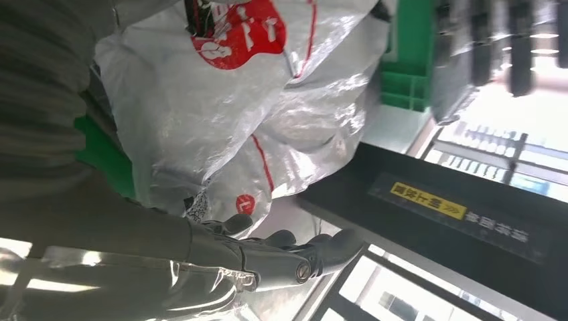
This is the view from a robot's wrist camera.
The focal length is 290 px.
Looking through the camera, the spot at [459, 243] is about 0.346 m away.
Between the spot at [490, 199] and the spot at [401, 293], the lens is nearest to the spot at [490, 199].
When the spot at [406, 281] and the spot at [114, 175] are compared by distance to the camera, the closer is the spot at [114, 175].
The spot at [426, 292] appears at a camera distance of 2.744 m.
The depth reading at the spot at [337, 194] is 0.442 m.
